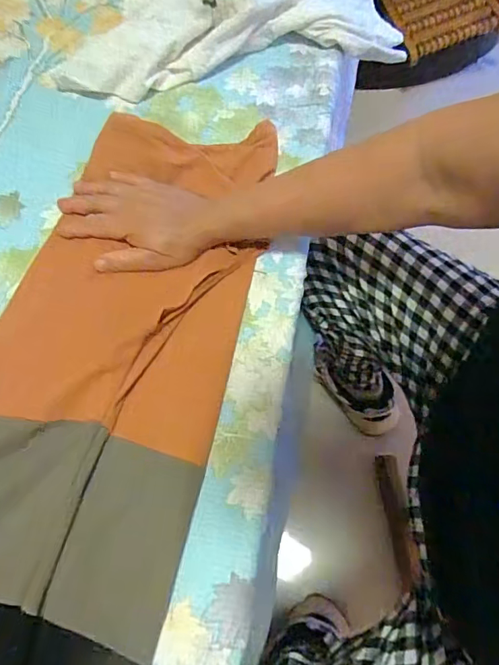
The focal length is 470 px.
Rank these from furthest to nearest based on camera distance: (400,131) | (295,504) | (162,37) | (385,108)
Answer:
1. (385,108)
2. (295,504)
3. (162,37)
4. (400,131)

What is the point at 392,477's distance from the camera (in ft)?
2.712

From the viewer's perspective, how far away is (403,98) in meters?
1.136

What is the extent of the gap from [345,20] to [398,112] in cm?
70.0

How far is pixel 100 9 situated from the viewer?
55.3 cm

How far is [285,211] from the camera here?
1.260 ft

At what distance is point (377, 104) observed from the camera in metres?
1.134

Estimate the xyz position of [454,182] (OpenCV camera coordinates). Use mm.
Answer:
(140, -105, 318)

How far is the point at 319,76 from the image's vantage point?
51.8 centimetres

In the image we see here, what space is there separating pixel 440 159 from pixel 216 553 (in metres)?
0.315

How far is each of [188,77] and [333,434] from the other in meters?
0.608

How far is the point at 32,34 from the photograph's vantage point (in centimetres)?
54.4

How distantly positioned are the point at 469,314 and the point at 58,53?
558 millimetres

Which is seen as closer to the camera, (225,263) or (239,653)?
(239,653)

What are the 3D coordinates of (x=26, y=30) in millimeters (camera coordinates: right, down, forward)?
(-291, -396, 546)

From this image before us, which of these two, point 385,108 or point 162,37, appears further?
point 385,108

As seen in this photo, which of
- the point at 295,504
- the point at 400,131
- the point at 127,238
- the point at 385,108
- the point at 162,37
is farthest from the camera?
the point at 385,108

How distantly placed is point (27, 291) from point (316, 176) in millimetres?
277

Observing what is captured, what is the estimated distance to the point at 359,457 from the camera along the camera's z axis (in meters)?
0.834

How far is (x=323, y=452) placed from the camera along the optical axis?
84.4cm

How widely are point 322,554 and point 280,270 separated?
57.9cm

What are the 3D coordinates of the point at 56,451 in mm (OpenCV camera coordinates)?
(-142, 83, 350)

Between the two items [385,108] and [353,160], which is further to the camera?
[385,108]
